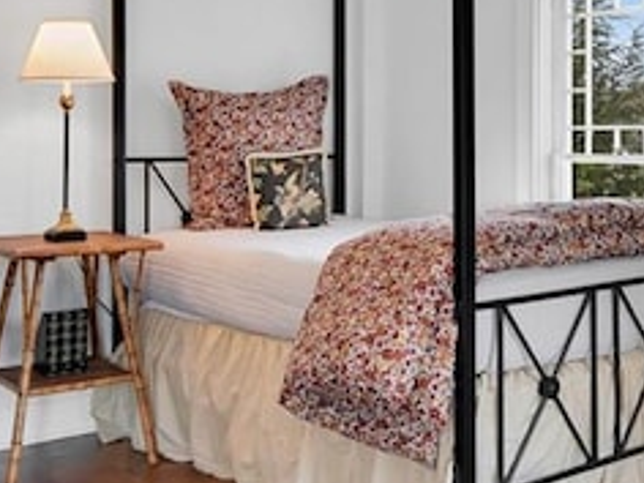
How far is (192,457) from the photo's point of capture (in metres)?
3.98

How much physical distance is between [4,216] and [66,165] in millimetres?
346

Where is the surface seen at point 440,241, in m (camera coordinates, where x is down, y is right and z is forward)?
(0.00, 0.30, 2.79)

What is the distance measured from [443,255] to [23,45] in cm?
211

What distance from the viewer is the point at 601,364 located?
3147mm

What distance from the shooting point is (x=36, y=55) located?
3.82m

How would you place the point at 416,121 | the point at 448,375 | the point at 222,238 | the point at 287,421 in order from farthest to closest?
the point at 416,121, the point at 222,238, the point at 287,421, the point at 448,375

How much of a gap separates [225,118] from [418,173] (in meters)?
0.92

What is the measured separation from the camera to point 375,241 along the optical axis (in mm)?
2975

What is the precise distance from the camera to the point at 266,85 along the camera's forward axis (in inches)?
186

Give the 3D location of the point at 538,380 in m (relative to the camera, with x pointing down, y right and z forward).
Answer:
(0.37, 0.58, 2.96)

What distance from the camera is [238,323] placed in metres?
3.64

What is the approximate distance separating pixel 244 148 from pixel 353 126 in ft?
2.45

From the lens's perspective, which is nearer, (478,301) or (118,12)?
(478,301)

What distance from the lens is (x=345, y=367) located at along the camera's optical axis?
9.40 feet

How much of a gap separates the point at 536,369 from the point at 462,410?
35 cm

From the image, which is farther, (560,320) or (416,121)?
(416,121)

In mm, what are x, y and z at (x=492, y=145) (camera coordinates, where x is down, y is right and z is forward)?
(-378, 679, 4345)

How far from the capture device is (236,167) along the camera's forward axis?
14.3 ft

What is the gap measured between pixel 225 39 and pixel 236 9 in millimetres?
140

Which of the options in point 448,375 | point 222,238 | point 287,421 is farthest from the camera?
point 222,238

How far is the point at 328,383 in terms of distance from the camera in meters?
2.94
